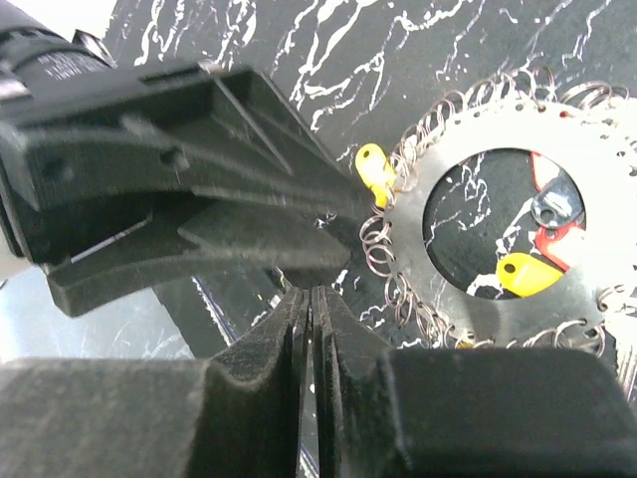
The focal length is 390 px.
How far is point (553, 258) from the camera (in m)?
0.209
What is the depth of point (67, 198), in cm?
11.6
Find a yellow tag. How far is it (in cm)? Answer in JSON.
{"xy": [525, 276], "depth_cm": 21.4}
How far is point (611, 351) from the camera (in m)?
0.192
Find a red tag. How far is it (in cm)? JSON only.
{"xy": [560, 244], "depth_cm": 20.8}
